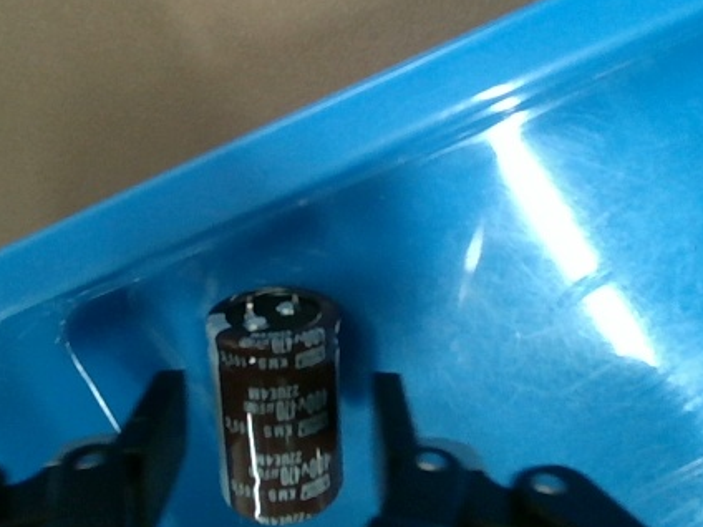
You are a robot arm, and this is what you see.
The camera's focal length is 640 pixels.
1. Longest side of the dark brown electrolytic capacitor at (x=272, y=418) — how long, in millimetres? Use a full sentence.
End to end, the dark brown electrolytic capacitor at (x=272, y=418) spans about 52 millimetres.
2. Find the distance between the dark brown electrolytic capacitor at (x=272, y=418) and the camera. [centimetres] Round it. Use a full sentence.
The dark brown electrolytic capacitor at (x=272, y=418) lies at roughly 14 centimetres from the camera.
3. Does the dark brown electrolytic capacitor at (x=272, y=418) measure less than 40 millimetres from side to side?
yes
